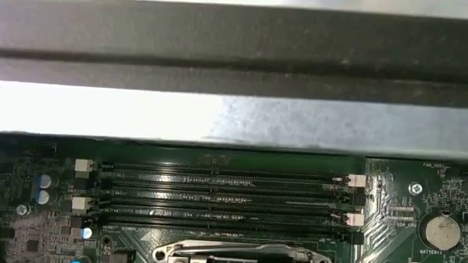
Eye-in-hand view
I want to know how far the round silver coin battery located at <442, 233> is from the camera.
A: 15 inches B: 7 inches C: 32 inches D: 3 inches
B
In this image, is the round silver coin battery located at <442, 233> narrower than 0.3 inches?
A: Yes B: No
B
